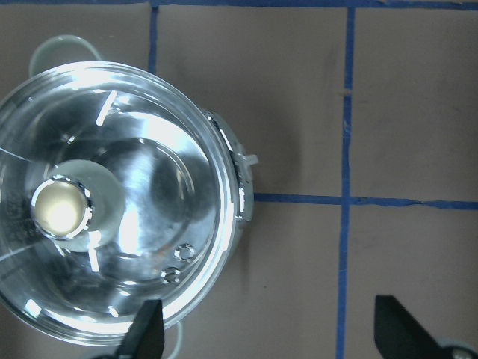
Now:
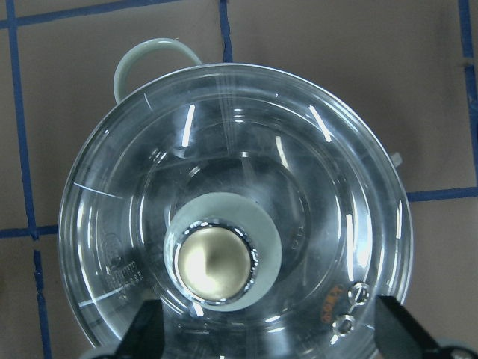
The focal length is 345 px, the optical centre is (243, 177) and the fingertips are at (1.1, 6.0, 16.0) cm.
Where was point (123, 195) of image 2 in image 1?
[34, 159]
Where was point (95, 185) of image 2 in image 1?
[7, 144]
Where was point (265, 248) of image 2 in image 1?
[111, 207]
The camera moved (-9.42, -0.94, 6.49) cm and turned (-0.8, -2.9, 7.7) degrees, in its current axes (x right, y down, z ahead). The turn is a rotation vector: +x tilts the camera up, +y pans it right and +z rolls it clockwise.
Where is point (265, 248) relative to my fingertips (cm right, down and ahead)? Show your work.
In image 1: (111, 207)
Lens distortion: small
Corrected for the turn = (111, 207) rotated by (0.8, 2.9, -7.7) degrees = (136, 218)
Parallax in x = 136 - 265 = -129 px
Pixels from centre = 136 - 243 = -107 px
Depth = (focal length * move right - pixels from centre * move ahead) / parallax = (345 * (-9.42) - (-107) * 6.49) / (-129) = (-3249.9 - (-694.43)) / (-129) = -2555.47 / (-129) = 19.8 cm
Right of the camera = (x - centre x) * depth / focal length = (265 - 243) * 19.8 / 345 = 1.3 cm
Down from the camera = (y - centre y) * depth / focal length = (248 - 177) * 19.8 / 345 = 4.1 cm
From the fingertips = (right, down, depth) - fingertips = (1.3, 4.1, 19.8) - (1.1, 6.0, 16.0) = (0.2, -1.9, 3.8) cm
Is that point where the fingertips would close? no
